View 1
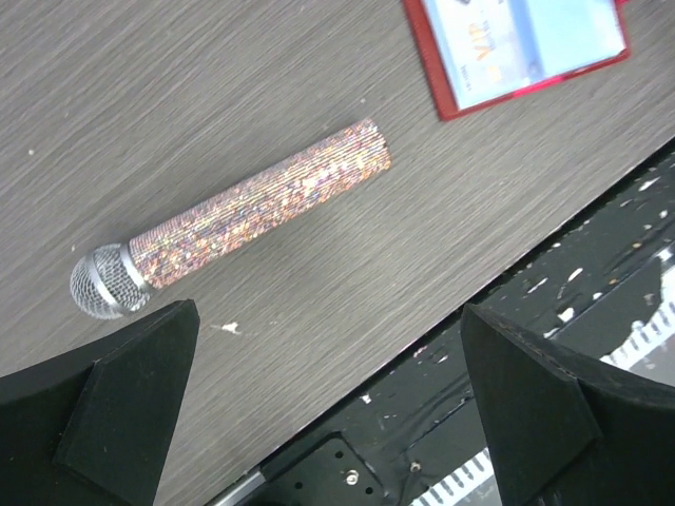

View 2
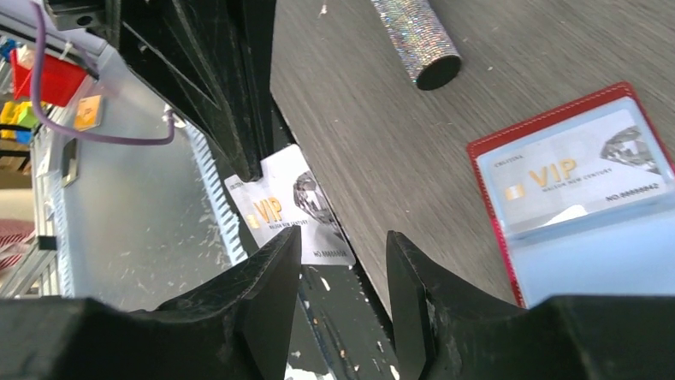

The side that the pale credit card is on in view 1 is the right.
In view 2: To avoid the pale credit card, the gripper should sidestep left.
